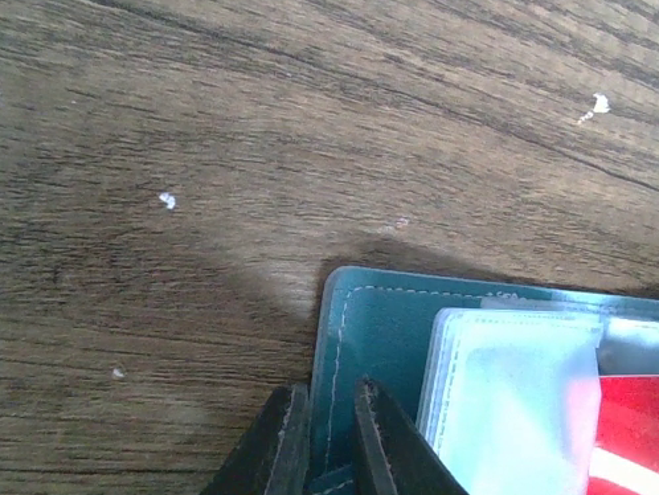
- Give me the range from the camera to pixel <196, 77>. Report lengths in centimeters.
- 8.8 cm
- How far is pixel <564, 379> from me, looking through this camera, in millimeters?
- 116 mm
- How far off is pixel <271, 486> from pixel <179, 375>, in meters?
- 0.034 m
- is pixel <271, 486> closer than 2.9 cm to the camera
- No
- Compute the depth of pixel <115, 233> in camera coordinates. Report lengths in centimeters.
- 8.4 cm
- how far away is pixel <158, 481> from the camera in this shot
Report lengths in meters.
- 0.090 m
